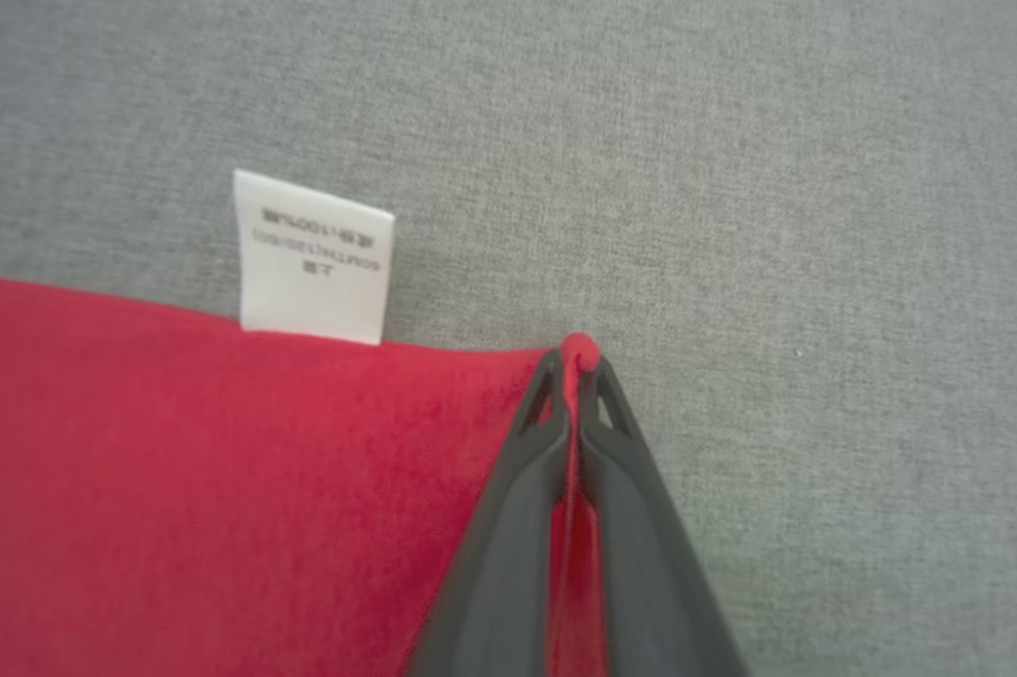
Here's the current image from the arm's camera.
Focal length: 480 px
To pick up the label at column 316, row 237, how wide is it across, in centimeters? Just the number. 2.6
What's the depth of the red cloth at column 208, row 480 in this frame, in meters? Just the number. 0.090
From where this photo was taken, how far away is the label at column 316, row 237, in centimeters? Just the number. 8.4
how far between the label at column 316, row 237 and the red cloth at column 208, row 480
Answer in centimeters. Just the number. 5.2
